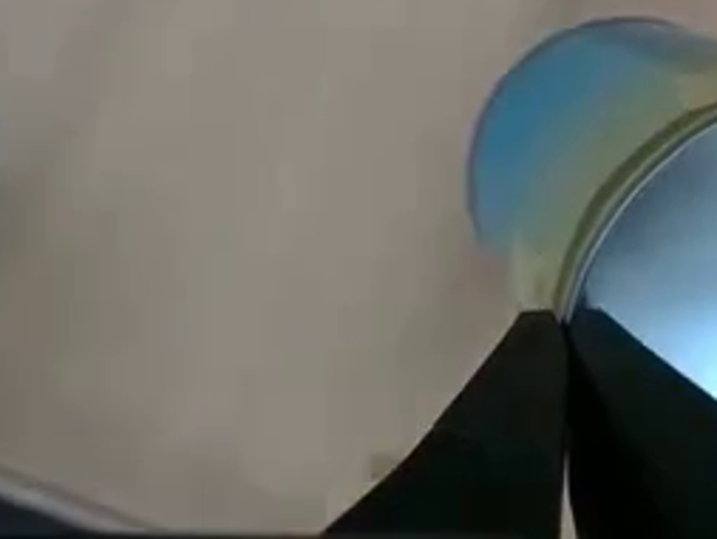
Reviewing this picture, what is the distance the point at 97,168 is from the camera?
25.5 centimetres

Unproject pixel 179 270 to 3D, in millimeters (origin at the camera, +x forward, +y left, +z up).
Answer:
(253, 47, 0)

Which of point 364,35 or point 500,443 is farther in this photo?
point 364,35

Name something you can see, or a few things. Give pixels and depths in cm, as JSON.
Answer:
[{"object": "blue-labelled can", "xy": [692, 205], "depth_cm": 11.8}]

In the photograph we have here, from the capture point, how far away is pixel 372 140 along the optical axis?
0.807 feet

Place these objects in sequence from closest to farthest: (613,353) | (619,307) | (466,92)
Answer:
(613,353), (619,307), (466,92)

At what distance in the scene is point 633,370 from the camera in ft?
0.281

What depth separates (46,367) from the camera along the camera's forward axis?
0.257 metres

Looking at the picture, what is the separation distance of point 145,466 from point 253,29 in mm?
119

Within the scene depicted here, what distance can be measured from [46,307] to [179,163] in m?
0.052

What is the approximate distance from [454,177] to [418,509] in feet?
0.611

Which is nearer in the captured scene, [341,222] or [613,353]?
[613,353]

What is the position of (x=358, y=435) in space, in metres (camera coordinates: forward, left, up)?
(0.248, -0.001, -0.043)

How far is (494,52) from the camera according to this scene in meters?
0.241

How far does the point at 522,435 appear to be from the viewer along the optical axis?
7.3 centimetres

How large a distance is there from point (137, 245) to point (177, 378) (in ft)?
0.121

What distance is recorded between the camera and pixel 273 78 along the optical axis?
9.80 inches

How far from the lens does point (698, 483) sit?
64 mm
